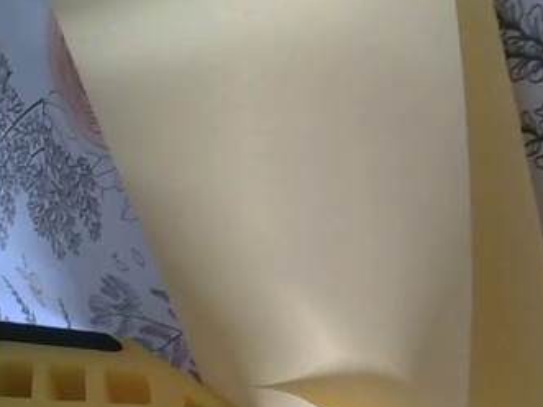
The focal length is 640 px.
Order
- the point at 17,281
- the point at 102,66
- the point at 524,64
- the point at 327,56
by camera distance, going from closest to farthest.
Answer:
the point at 524,64
the point at 327,56
the point at 102,66
the point at 17,281

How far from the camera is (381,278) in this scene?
4.05 inches

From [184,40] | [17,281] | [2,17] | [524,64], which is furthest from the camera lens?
[17,281]

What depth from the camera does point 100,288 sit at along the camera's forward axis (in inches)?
7.32

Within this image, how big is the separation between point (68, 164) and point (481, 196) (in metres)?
0.128

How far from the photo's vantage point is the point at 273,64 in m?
0.111

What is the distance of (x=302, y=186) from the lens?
0.368ft

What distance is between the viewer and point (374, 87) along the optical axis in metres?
0.095

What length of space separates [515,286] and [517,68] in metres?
0.029

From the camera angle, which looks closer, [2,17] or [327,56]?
[327,56]

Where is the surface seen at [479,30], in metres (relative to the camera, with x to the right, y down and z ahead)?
(0.027, -0.022, 0.081)

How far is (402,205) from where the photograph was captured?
0.096m

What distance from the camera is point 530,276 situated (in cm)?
8.3

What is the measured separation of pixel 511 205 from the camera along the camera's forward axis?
8.3cm

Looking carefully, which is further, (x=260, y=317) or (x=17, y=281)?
(x=17, y=281)

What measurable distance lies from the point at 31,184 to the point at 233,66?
108 mm

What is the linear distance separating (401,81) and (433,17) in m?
0.010

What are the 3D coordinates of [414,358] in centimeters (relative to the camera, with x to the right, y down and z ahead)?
(2.3, 2.5, 10.0)

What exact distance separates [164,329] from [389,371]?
2.96 inches

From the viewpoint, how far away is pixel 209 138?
0.424ft

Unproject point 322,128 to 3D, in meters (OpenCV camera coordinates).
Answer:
(0.008, -0.012, 0.106)

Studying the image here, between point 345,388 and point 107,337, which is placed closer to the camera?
point 345,388

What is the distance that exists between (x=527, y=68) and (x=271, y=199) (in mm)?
54
